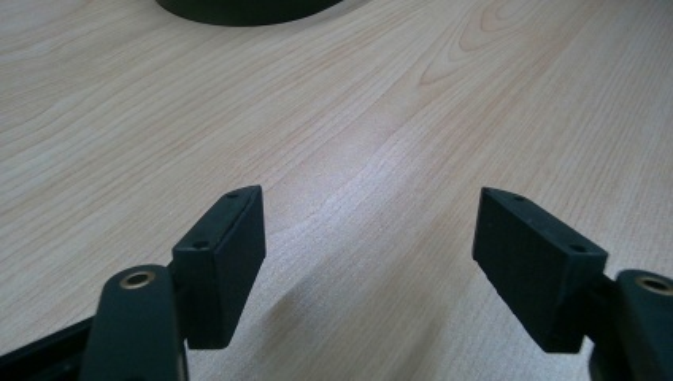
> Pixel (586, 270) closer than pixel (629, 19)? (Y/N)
Y
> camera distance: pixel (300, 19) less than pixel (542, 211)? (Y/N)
N
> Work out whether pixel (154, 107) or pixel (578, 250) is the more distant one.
pixel (154, 107)
